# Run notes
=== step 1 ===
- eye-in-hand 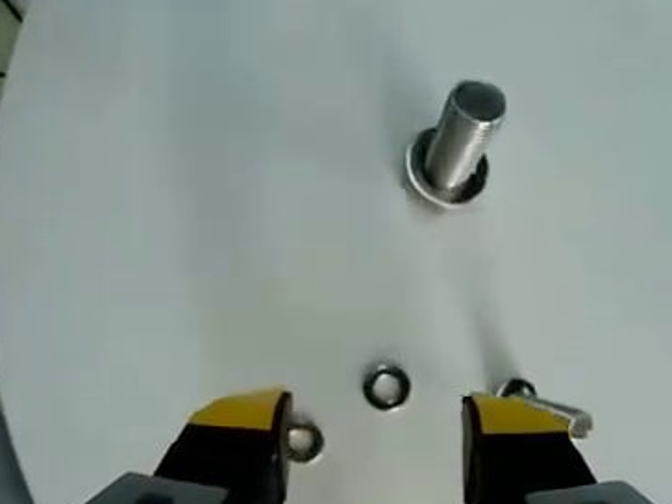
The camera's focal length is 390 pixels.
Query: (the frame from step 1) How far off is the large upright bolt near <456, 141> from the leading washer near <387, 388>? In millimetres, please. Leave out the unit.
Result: 99
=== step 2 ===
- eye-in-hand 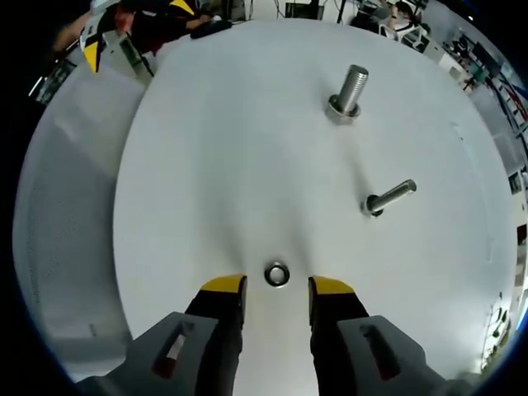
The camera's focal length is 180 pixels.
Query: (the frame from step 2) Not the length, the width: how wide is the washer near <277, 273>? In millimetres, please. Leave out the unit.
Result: 19
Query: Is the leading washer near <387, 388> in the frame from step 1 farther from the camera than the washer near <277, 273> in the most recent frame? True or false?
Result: true
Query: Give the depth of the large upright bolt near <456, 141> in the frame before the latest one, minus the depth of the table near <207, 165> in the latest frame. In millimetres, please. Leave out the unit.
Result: -29
